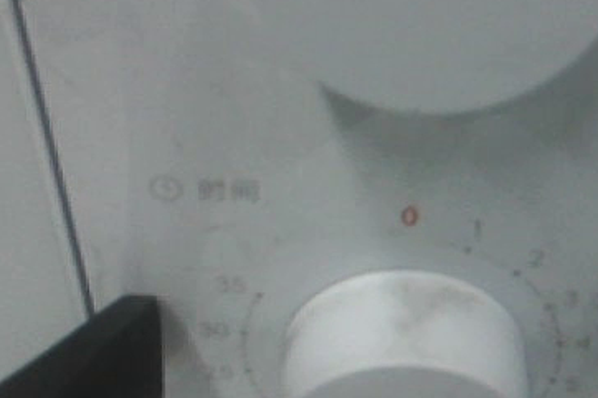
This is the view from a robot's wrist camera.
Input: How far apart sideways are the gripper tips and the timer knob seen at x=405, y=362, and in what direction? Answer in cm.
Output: left by 0.1 centimetres
